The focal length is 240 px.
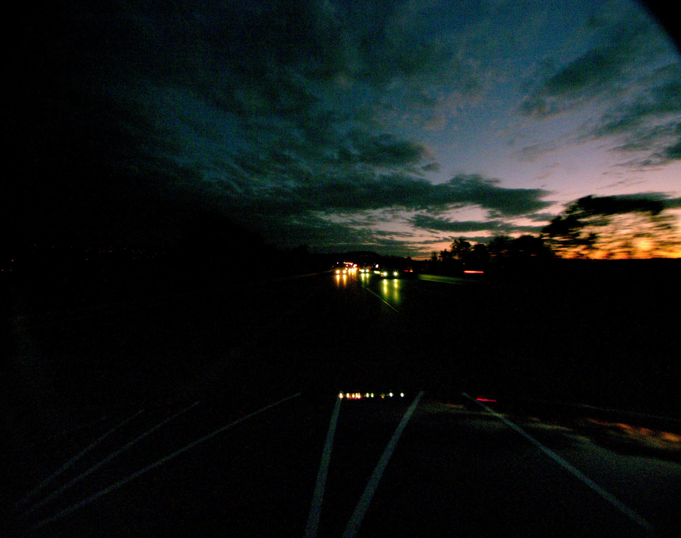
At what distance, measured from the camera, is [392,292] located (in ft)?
50.7

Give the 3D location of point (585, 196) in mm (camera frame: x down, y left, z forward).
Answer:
(-9630, -31082, 30465)

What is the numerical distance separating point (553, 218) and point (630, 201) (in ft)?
29.8

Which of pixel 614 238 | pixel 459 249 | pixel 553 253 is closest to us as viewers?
pixel 614 238

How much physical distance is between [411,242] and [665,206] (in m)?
26.6

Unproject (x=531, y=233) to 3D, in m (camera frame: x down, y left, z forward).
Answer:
(-6.72, -33.55, 42.27)

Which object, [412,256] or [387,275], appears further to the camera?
[412,256]

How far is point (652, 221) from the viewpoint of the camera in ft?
79.5

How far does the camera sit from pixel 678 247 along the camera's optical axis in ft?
82.4

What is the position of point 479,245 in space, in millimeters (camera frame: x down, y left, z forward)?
(-6313, -32806, 57087)

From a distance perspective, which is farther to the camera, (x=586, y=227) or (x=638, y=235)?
(x=586, y=227)

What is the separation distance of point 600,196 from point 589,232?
7832 mm

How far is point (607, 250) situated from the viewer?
28484 mm

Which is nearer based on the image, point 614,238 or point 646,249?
point 646,249

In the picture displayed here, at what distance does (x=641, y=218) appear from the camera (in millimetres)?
25834

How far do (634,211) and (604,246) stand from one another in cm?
432

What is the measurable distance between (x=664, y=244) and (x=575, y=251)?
14.2 meters

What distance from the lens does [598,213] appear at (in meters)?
28.8

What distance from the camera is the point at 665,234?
2644 centimetres

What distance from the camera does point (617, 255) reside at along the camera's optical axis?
27.9 m

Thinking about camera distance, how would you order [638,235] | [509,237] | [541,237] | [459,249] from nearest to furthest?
[638,235] < [541,237] < [509,237] < [459,249]

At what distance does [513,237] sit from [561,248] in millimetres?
11786

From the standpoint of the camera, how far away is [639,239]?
91.6ft
